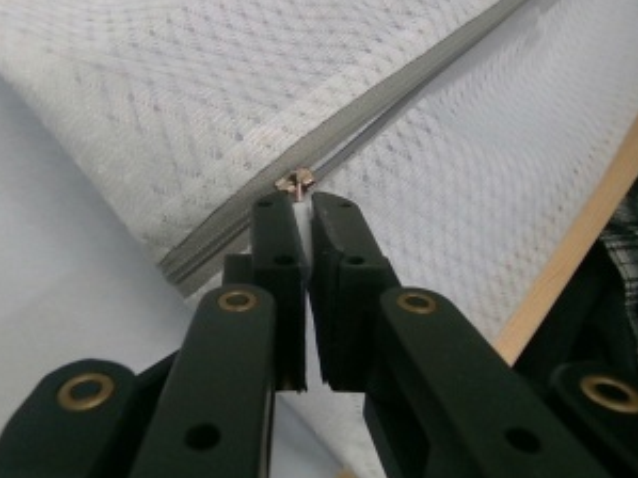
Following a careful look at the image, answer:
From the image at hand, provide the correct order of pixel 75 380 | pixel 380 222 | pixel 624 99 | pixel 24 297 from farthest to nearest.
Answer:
1. pixel 624 99
2. pixel 380 222
3. pixel 24 297
4. pixel 75 380

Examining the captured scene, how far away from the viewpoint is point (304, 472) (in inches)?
5.12

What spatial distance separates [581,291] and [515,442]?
25.3 centimetres

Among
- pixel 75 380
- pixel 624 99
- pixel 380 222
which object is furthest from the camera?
pixel 624 99

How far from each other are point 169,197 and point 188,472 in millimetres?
92

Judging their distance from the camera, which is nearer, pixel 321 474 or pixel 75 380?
pixel 75 380

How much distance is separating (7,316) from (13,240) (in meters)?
0.022

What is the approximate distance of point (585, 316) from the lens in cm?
26.9

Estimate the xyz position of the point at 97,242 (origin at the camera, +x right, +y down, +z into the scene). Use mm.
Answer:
(-66, 1, 132)

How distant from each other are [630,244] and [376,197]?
0.209 meters

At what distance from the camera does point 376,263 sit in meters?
0.085

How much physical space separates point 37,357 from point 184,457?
9.0 cm

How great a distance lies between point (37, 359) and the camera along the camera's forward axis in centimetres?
11.5

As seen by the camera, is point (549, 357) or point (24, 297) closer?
point (24, 297)

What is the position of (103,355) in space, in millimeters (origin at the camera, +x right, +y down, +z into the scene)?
(-59, 32, 122)

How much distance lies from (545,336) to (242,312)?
23.2 cm

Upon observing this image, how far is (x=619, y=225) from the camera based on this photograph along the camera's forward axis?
31.1 centimetres

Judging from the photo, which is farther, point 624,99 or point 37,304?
point 624,99

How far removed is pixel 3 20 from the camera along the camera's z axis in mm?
136

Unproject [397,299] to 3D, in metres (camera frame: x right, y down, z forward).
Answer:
(0.013, 0.010, 0.078)

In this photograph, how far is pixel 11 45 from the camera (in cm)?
13.3

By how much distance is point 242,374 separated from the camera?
0.061 m

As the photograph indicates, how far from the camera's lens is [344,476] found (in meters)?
0.137
